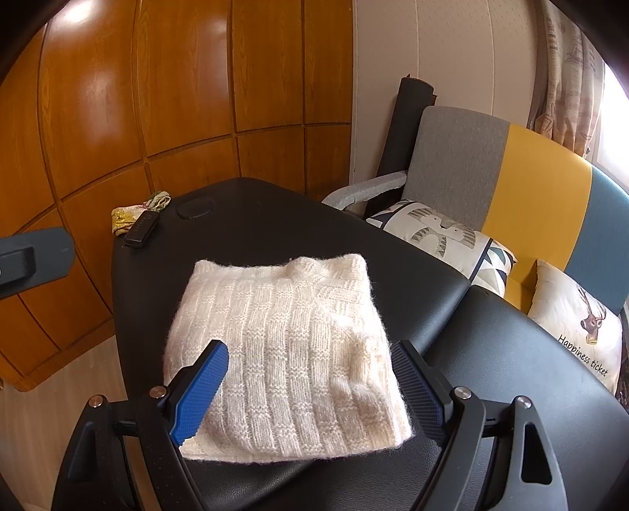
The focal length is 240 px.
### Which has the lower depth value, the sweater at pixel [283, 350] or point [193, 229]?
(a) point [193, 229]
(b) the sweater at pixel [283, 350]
b

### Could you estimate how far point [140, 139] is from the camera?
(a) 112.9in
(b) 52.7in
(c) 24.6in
c

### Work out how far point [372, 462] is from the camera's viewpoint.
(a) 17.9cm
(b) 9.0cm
a

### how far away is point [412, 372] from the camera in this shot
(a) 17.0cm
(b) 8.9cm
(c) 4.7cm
b

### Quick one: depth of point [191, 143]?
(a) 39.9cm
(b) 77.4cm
b

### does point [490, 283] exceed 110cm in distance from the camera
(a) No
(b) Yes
a

